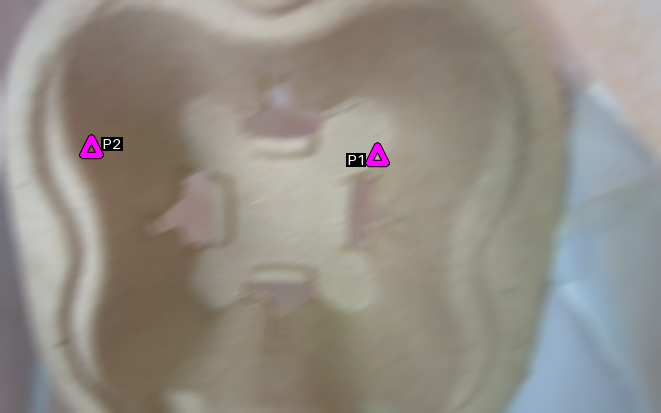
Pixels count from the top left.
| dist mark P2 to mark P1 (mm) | 72 |
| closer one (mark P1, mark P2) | mark P2 |
